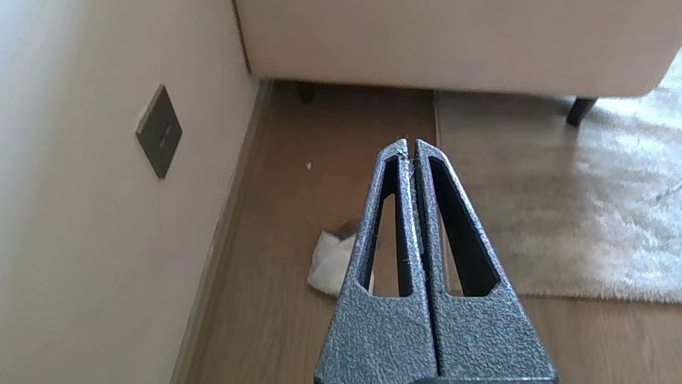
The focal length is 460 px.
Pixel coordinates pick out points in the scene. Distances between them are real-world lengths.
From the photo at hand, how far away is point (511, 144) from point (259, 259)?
1.994 feet

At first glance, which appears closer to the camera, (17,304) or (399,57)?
(17,304)

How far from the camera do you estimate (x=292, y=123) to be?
42.52 inches

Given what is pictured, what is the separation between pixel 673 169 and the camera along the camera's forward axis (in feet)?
3.211

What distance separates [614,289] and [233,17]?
0.851 m

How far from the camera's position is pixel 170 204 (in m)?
0.617

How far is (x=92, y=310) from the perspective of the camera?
45.4 centimetres

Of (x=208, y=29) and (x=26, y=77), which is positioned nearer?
(x=26, y=77)

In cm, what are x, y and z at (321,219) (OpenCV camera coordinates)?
(-3.8, 5.5, 92.1)

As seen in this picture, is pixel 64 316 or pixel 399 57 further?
pixel 399 57

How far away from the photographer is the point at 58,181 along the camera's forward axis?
1.280ft

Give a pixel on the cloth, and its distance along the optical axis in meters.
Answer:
(332, 262), 0.810 meters

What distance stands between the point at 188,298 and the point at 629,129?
3.387ft

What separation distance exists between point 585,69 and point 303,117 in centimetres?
61.4

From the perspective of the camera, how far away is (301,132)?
106.1cm

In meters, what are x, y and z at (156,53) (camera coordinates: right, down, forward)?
(-0.213, -0.161, 0.541)

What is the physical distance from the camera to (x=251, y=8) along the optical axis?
32.56 inches

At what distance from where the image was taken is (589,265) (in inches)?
33.19
